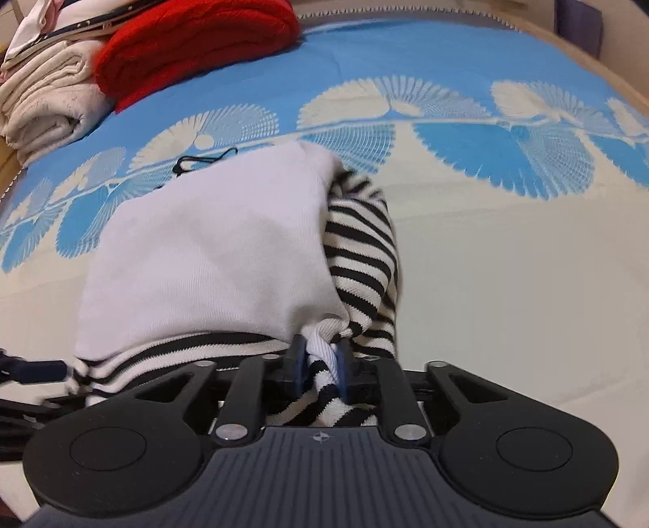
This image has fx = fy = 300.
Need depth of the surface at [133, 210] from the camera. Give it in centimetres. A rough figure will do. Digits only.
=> 20
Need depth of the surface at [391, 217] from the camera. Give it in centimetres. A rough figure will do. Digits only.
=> 26
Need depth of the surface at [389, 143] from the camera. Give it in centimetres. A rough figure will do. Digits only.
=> 32
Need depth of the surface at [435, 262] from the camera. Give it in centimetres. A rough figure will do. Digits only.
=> 23
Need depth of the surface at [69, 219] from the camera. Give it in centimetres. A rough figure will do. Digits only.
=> 38
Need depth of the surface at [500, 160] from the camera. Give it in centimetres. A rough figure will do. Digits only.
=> 28
